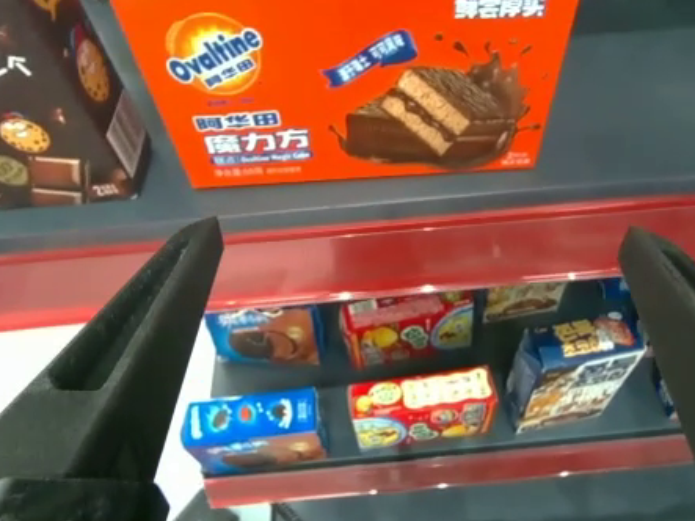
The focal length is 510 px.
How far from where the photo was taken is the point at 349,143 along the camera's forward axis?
23.8 centimetres

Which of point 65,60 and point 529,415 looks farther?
point 529,415

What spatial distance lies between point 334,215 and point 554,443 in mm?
457

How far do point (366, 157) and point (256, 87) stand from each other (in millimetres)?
60

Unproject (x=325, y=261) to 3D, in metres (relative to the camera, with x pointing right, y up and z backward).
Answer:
(-0.010, 0.000, -0.249)

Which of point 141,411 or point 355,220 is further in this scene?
point 355,220

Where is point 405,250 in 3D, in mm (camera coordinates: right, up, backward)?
(28, 5, -247)

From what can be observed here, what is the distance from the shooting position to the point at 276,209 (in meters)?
0.250

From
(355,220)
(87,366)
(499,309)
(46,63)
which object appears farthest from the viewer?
(499,309)

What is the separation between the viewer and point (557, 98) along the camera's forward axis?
28.7 cm

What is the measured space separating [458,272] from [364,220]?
0.054 metres

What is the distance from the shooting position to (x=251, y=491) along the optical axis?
0.586 meters

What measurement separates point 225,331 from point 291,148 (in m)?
0.421

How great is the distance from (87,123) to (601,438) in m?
0.582

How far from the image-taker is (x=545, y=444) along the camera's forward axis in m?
0.562

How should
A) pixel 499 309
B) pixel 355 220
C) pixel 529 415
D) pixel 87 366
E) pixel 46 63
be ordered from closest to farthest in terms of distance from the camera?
1. pixel 87 366
2. pixel 46 63
3. pixel 355 220
4. pixel 529 415
5. pixel 499 309

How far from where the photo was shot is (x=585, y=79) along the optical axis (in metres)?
0.296

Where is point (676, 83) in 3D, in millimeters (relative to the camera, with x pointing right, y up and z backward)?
(194, 104, -288)

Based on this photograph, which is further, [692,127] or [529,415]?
[529,415]

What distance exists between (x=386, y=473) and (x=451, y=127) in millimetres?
459

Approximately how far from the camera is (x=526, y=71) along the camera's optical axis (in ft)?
0.680

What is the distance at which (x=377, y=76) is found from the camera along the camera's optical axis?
8.26 inches

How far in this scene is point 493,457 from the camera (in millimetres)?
571
